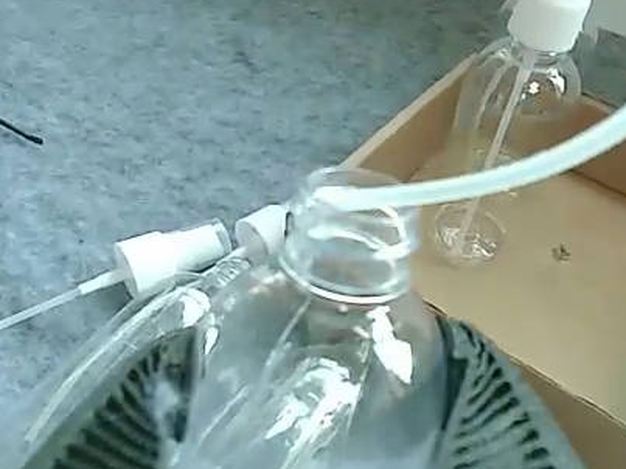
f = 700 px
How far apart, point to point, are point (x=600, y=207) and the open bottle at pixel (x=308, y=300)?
The distance from point (x=600, y=207) to the open bottle at pixel (x=308, y=300) is 0.249m.
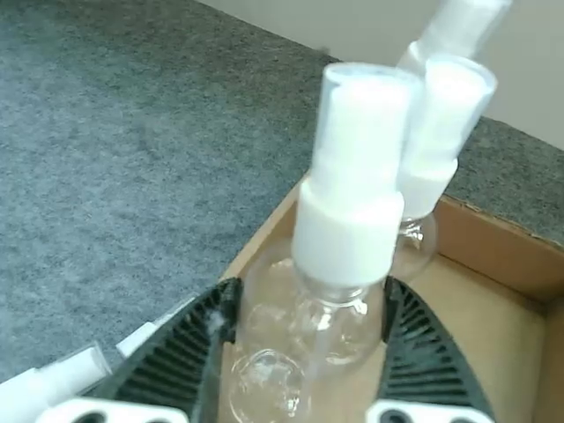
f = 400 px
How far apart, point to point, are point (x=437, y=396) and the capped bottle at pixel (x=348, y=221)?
The distance from point (x=437, y=396) to the capped bottle at pixel (x=348, y=221) is 0.039m.
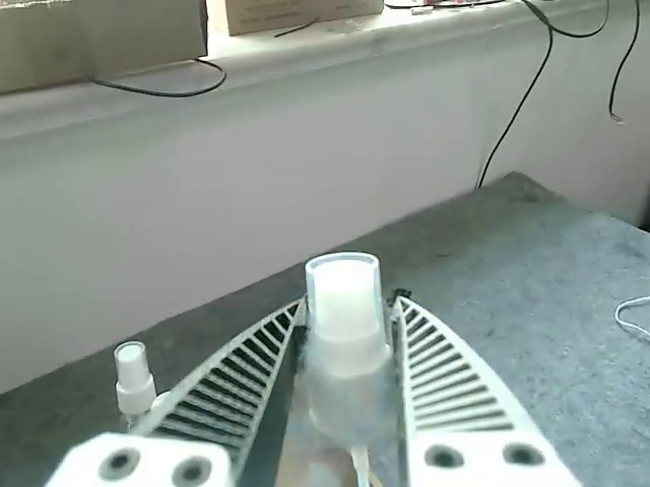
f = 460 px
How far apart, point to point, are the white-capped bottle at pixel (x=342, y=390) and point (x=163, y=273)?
The distance from the white-capped bottle at pixel (x=342, y=390) to point (x=163, y=273) is 0.397m.
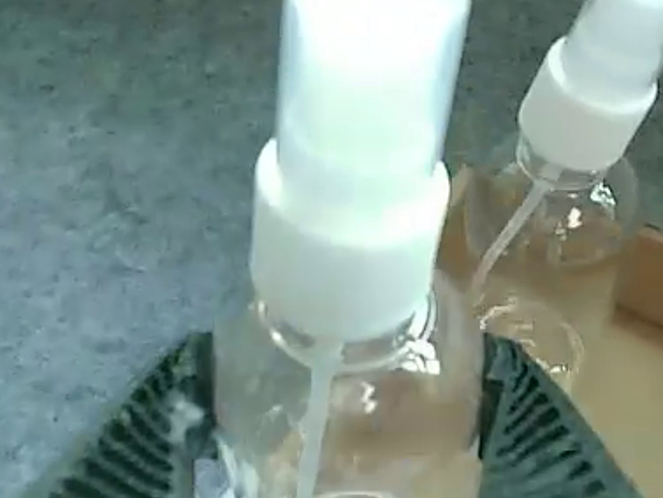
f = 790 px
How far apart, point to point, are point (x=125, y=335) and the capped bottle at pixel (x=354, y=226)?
The distance from point (x=125, y=335) to the capped bottle at pixel (x=354, y=226) is 0.196m.
